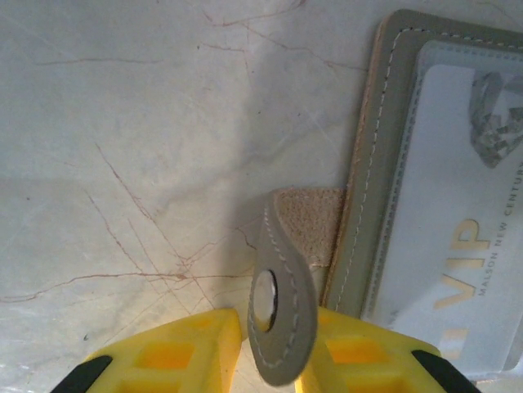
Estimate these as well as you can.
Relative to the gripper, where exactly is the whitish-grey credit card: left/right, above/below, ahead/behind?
0.054 m to the right; 0.010 m up; 0.004 m forward
